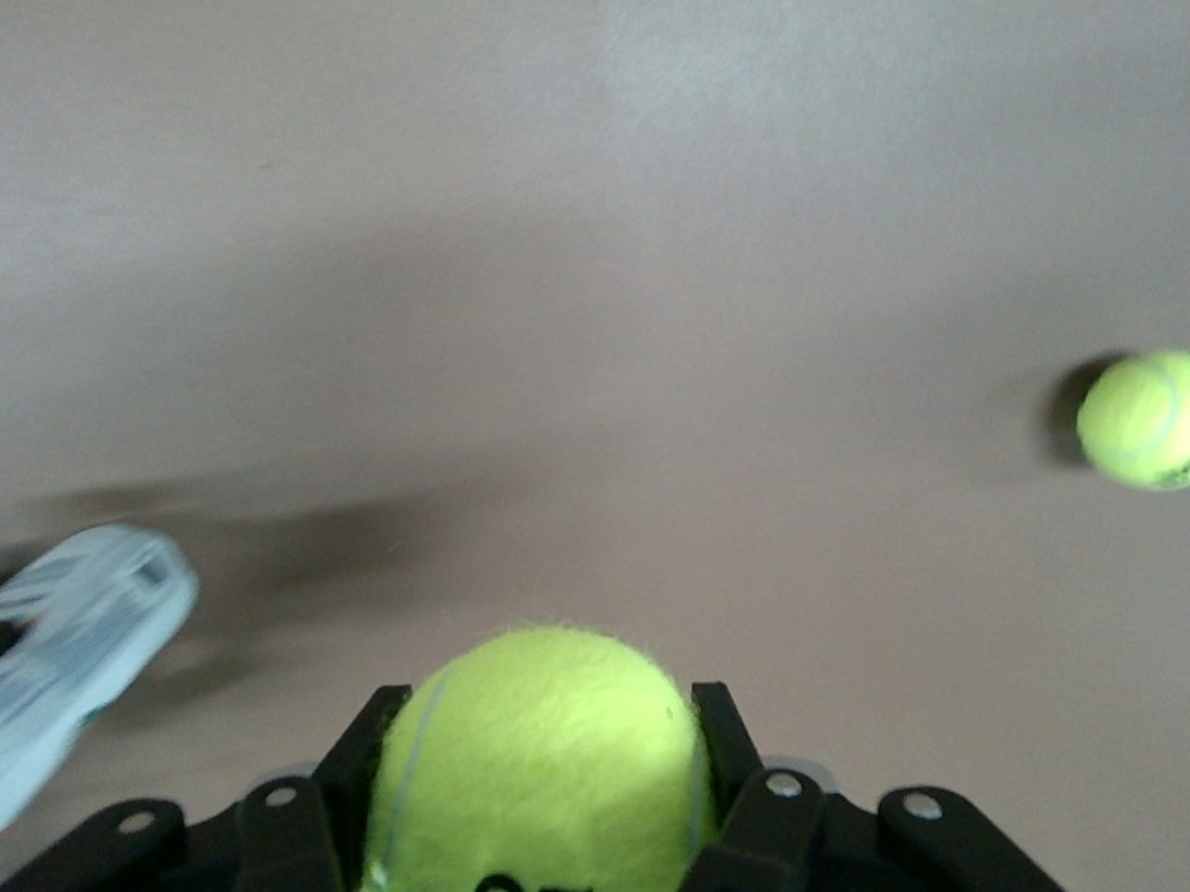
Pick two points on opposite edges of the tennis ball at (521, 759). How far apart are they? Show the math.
Real size ~ 5.5 cm
Edge pixels: (380, 759), (707, 759)
Size in the image = 707 - 380 = 327 px
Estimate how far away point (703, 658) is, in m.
0.446
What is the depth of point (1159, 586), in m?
0.457
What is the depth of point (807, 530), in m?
0.419
